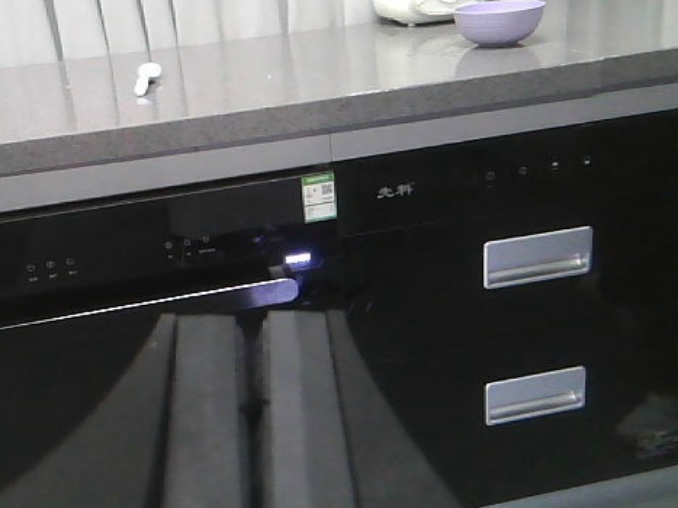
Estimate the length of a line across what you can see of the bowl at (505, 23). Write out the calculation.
Actual size ≈ 11.6 cm
Endpoints: (456, 23), (537, 23)
Size in the image = 537 − 456 = 81 px
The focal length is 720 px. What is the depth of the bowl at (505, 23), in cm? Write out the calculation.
Depth = focal length × actual size / size in the image = 720 × 11.6 / 81 = 103.1 cm
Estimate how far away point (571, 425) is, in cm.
115.8
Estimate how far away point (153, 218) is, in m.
0.938
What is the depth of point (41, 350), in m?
0.946
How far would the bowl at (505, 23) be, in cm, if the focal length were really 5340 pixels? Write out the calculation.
Depth = focal length × actual size / size in the image = 5340 × 11.6 / 81 = 764.7 cm
